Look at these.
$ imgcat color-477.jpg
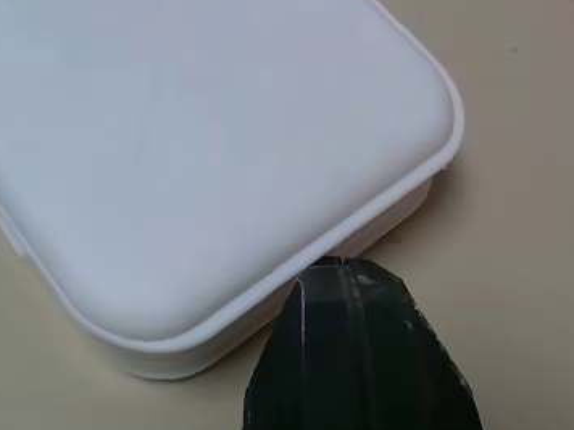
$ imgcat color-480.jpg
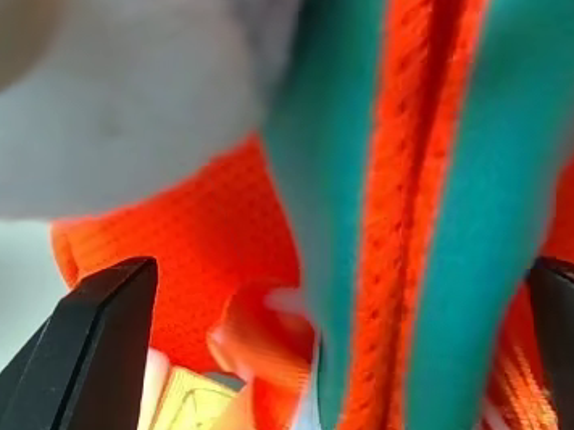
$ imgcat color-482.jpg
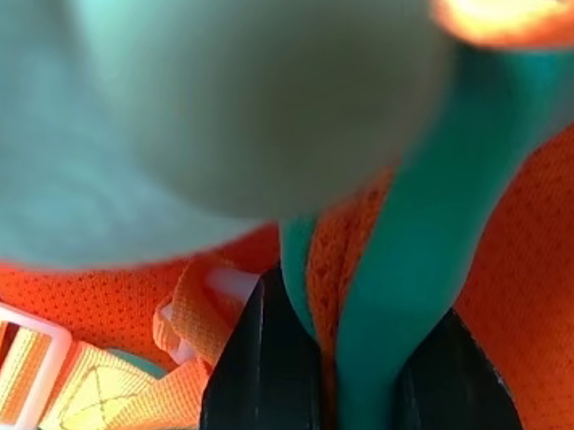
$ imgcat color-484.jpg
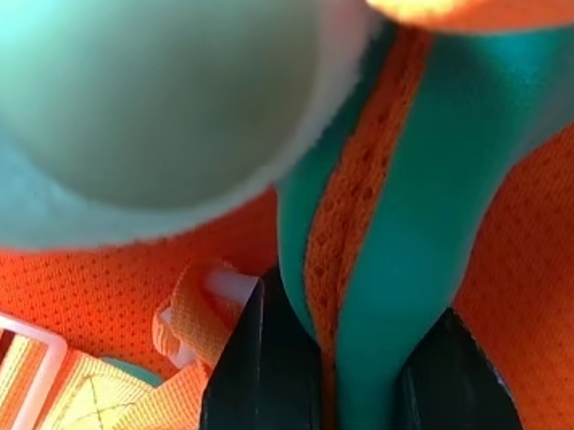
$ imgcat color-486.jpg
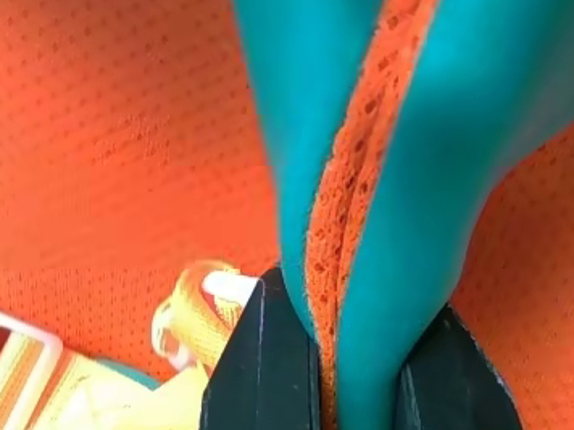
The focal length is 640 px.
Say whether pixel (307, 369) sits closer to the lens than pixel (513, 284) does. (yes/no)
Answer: Yes.
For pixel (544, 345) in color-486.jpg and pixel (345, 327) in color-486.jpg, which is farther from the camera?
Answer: pixel (544, 345) in color-486.jpg
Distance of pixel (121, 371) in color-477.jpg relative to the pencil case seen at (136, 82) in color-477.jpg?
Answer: 2.1 inches or so.
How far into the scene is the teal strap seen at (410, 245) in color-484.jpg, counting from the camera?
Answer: The depth is 2.9 inches.
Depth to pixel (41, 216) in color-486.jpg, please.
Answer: It's roughly 5.5 inches from the lens.
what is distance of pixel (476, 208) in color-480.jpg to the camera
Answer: The camera is 3.3 inches from pixel (476, 208) in color-480.jpg.
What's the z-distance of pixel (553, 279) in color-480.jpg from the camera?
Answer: Somewhere near 4.1 inches.
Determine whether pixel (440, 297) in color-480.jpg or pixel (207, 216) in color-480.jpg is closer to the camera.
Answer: Pixel (440, 297) in color-480.jpg is closest.
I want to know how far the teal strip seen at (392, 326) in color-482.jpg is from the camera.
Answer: The camera is 3.4 inches from the teal strip seen at (392, 326) in color-482.jpg.
